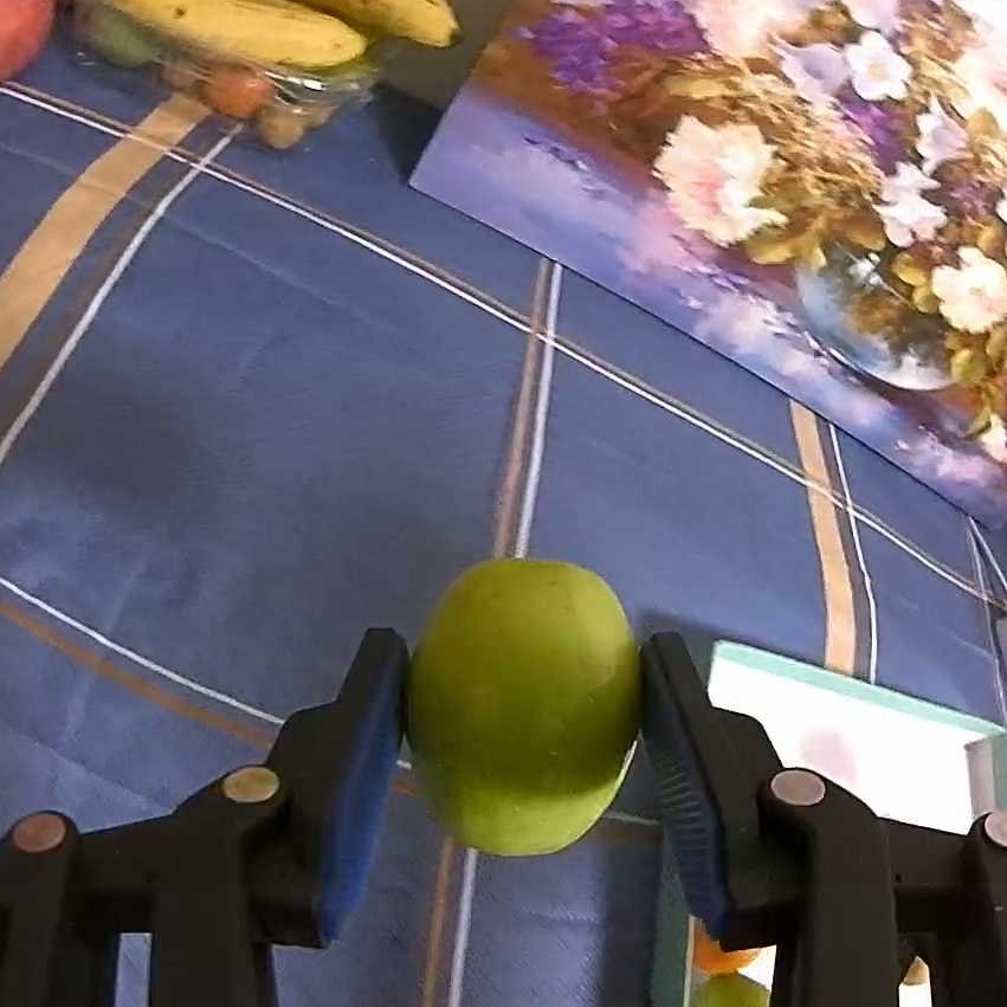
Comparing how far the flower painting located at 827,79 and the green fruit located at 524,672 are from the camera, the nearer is the green fruit.
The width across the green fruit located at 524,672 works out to 3.6 cm.
